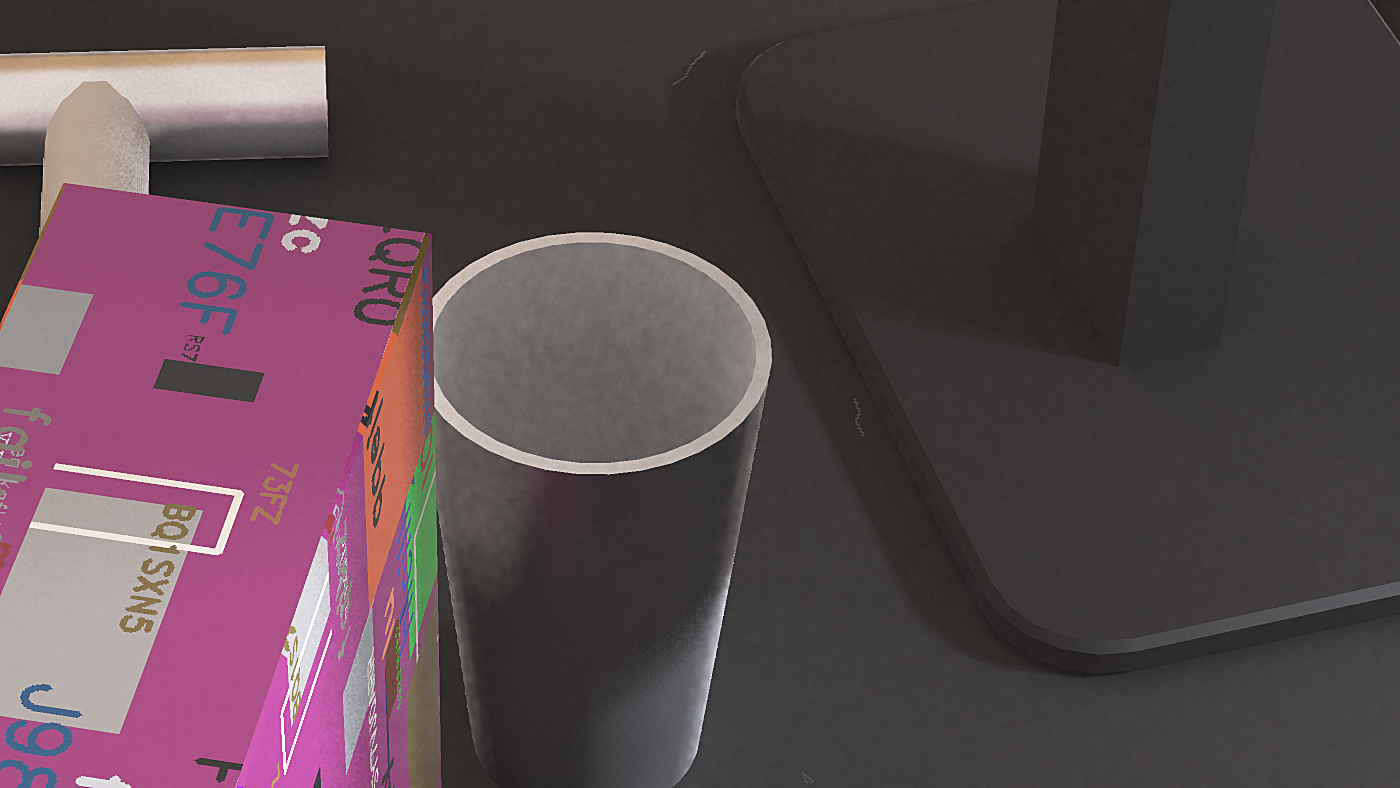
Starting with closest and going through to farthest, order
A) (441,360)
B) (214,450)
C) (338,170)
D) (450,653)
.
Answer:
(214,450) → (441,360) → (450,653) → (338,170)

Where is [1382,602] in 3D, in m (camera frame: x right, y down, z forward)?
(0.148, 0.045, 0.866)

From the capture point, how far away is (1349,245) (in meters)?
0.947

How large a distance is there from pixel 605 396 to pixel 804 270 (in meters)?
0.148

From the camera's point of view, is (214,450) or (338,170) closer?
(214,450)

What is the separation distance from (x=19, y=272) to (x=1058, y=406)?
247 millimetres

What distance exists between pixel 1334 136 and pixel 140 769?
52.9 cm

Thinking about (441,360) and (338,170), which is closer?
(441,360)

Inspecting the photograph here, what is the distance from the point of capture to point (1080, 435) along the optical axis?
89.6 cm

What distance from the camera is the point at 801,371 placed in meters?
0.923

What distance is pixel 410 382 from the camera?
0.591 metres

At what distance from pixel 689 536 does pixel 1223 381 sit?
193mm

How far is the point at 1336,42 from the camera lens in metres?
1.004

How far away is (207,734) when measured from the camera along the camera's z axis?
51.7 centimetres

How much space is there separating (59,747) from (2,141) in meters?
0.458

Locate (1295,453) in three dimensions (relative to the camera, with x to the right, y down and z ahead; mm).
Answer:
(134, 13, 894)

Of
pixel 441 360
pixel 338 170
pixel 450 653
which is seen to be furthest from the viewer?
pixel 338 170

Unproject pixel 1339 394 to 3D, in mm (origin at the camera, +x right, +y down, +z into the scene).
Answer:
(146, 0, 909)

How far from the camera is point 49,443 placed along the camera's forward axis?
0.555m

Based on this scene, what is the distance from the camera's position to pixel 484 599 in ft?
2.562

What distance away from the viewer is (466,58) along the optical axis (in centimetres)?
100.4

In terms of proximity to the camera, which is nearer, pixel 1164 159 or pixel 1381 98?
pixel 1164 159

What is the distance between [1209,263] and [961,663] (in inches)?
4.46
